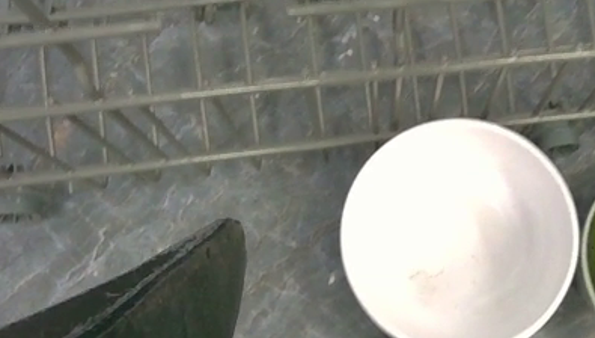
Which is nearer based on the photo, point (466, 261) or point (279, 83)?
point (279, 83)

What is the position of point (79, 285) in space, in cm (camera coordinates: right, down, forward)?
(-12.8, 7.0, 42.7)

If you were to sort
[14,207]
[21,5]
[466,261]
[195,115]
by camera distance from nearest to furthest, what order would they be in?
[21,5] < [466,261] < [14,207] < [195,115]

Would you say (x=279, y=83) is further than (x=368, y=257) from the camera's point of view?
No

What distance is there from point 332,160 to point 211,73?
0.102 metres

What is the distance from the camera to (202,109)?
44.2cm

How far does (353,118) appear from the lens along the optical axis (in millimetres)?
430

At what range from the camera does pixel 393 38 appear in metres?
0.439

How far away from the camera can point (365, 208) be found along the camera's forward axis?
0.308m

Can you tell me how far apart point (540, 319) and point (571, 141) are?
0.472 ft

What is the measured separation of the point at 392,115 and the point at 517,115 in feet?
0.269

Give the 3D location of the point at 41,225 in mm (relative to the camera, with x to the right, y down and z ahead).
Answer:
(-154, 34, 441)

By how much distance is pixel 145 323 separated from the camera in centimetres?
10.3

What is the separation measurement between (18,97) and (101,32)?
0.253 metres

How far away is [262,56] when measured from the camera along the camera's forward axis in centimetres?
45.1

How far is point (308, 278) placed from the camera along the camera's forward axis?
40.8 cm

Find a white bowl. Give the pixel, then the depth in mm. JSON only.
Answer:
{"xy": [458, 237], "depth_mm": 337}

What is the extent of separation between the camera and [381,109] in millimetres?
429
